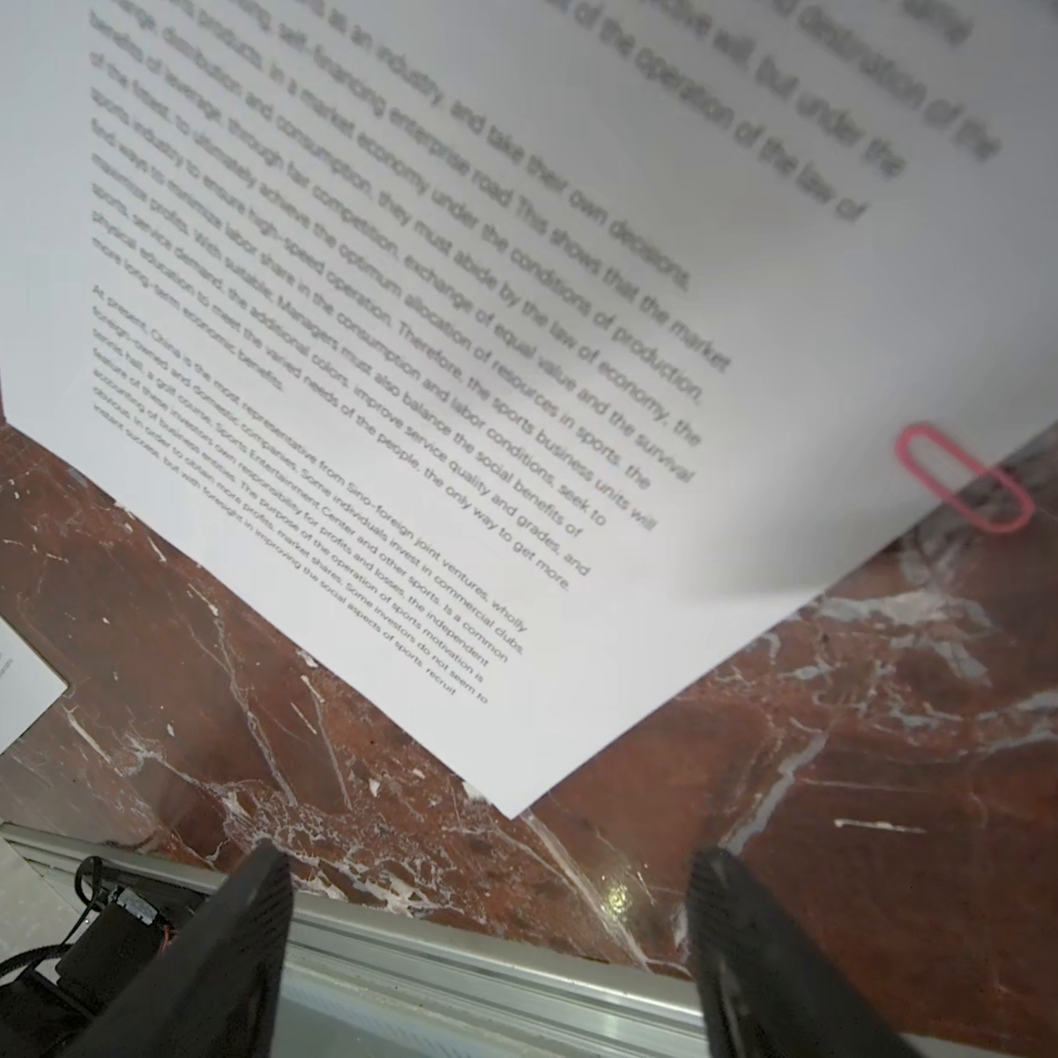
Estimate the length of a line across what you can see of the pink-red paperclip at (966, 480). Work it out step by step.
Real size ≈ 2.4 cm
Endpoints: (903, 430), (1023, 526)
Size in pixels = √((1023 - 903)² + (526 - 430)²) = 154 px
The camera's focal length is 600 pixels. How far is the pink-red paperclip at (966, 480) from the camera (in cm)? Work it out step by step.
Distance from the camera = focal length × real size / size in pixels = 600 × 2.4 / 154 = 9.4 cm
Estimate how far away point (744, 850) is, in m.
0.162
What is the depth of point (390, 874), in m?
0.270
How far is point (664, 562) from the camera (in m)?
0.125
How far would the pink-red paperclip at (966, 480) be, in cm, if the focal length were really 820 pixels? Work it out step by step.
Distance from the camera = focal length × real size / size in pixels = 820 × 2.4 / 154 = 12.8 cm
